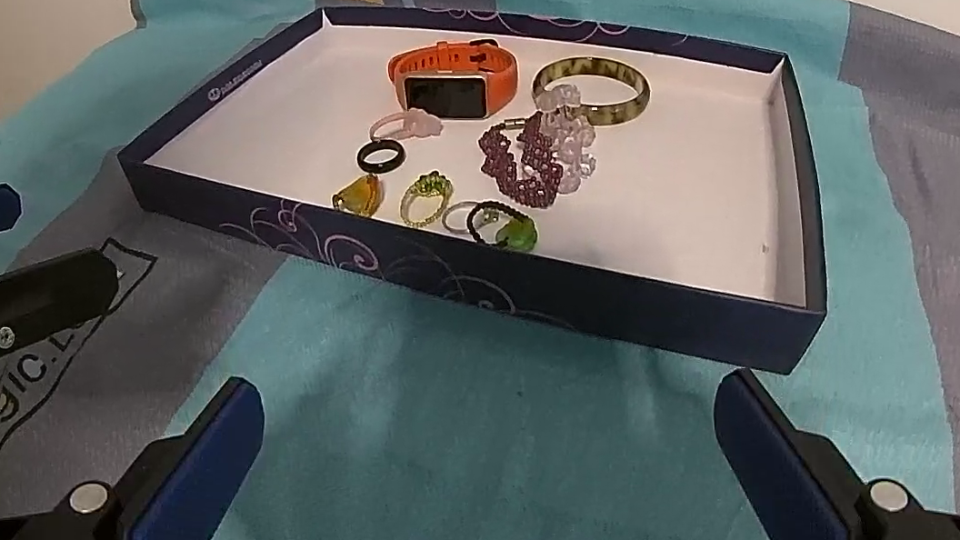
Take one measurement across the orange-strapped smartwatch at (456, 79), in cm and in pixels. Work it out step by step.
Actual span ≈ 6.4 cm
Endpoints: (390, 79), (516, 79)
Span in the image = 516 − 390 = 126 px
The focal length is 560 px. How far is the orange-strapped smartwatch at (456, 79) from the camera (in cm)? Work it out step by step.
Distance = focal length × actual span ÷ span in the image = 560 × 6.4 ÷ 126 = 28.4 cm
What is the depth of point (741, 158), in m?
0.242
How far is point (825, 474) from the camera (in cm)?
7.0
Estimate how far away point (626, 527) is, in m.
0.128
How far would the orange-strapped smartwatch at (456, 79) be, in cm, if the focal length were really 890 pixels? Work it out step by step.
Distance = focal length × actual span ÷ span in the image = 890 × 6.4 ÷ 126 = 45.2 cm
